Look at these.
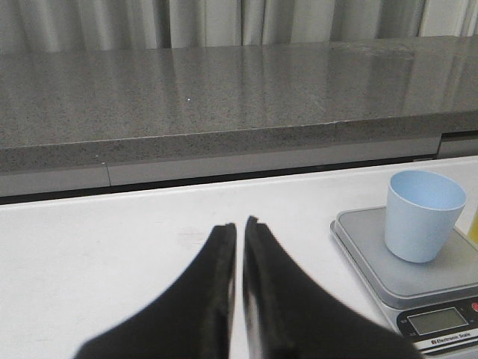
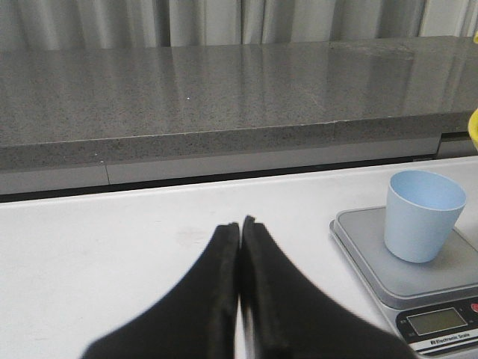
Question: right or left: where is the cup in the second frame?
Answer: right

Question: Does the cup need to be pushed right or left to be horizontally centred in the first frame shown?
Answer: left

